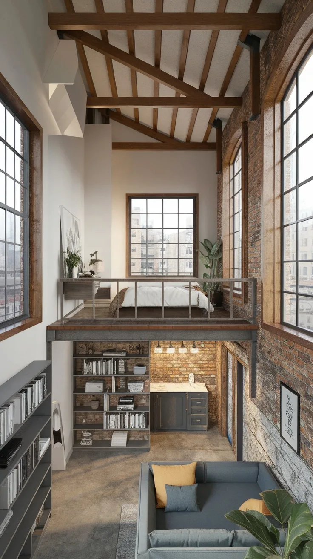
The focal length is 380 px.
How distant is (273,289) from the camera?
4559mm

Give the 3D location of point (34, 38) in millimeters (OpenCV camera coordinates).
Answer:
(-1373, -2700, 4215)

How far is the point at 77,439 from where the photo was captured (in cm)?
707

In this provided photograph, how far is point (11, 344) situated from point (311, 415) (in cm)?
279

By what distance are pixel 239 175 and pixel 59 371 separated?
177 inches

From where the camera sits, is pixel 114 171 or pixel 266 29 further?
pixel 114 171

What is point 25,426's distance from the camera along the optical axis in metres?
3.93

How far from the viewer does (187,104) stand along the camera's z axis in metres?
6.29

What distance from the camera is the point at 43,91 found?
4.66m

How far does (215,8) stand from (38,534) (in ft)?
21.6

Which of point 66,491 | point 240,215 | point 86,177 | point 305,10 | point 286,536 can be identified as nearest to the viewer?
point 286,536

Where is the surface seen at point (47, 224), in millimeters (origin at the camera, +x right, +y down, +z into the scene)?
(-1415, -712, 4891)

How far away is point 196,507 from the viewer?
172 inches

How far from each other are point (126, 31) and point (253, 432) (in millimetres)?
6078

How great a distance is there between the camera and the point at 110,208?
8.27 metres

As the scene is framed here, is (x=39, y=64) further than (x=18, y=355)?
Yes

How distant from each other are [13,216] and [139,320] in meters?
2.21

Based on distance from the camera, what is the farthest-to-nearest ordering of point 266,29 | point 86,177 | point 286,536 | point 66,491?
point 86,177 → point 66,491 → point 266,29 → point 286,536

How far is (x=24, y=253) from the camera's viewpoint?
4.32 m

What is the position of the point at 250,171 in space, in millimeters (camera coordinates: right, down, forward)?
(1355, -1550, 5398)

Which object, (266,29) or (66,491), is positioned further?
(66,491)

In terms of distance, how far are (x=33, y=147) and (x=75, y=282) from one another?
74.6 inches

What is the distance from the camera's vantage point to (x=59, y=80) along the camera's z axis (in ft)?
15.2
